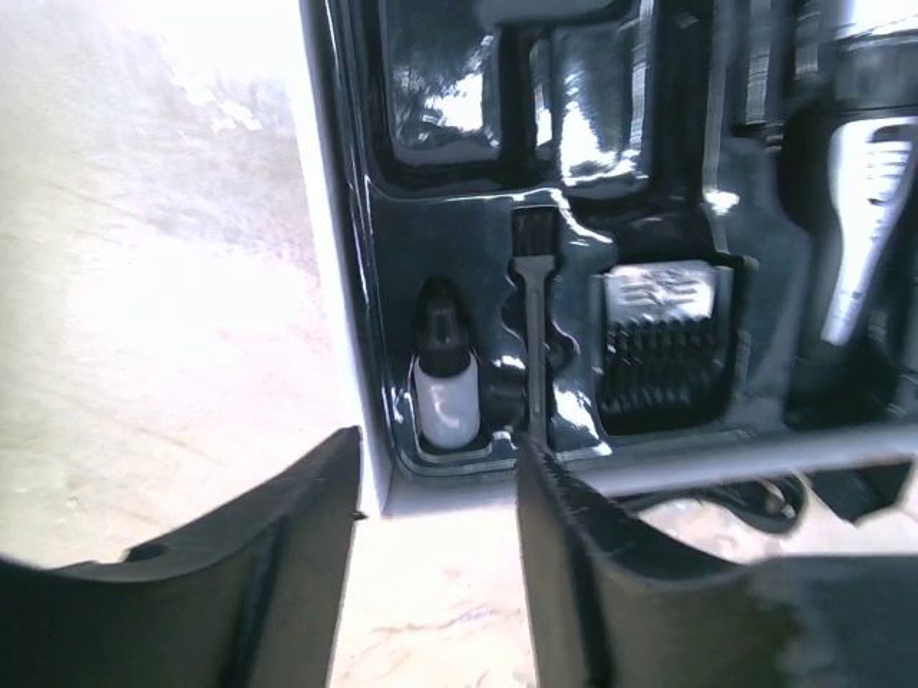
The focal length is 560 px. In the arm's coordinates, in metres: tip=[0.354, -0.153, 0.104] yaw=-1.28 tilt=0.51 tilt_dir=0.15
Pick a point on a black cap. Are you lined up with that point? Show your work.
Black cap: at (445, 354)
Where the gripper would land: (432, 388)
Error right in the image ≈ 0.004 m
Error up in the image ≈ 0.012 m
Image right, in the arm's axes = (cos(yaw), sin(yaw)) = (cos(-1.28), sin(-1.28)) = (0.287, -0.958)
Image up, in the arm's axes = (-sin(yaw), cos(yaw)) = (0.958, 0.287)
Move = error right × image right + error up × image up = 0.004 × (0.287, -0.958) + 0.012 × (0.958, 0.287) = (0.013, 0.000) m
Target = tip + move = (0.354, -0.153) + (0.013, 0.000) = (0.367, -0.153) m
Distance to move = √(0.013² + 0.000²) = 0.013 m
Lined up (within 0.02 m)? 0.013 < 0.02, so yes
